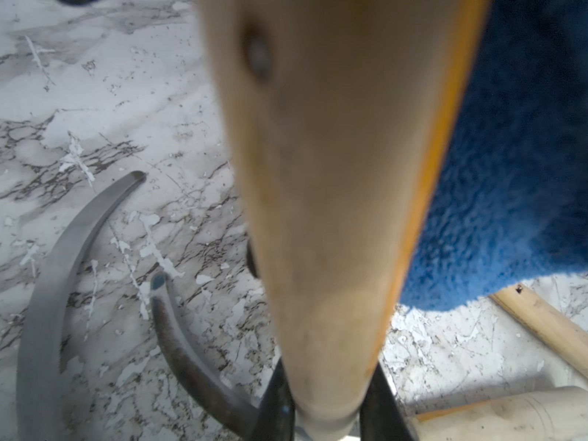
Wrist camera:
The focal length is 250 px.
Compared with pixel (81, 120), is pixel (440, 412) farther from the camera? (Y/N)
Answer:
N.
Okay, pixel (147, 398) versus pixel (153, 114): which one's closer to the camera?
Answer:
Pixel (147, 398).
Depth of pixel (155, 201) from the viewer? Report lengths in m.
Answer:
0.168 meters.
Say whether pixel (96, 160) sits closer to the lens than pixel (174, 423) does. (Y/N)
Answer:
N.
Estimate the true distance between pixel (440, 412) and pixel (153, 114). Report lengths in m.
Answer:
0.264 meters.
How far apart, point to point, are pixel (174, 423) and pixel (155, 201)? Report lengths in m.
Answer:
0.117 meters.
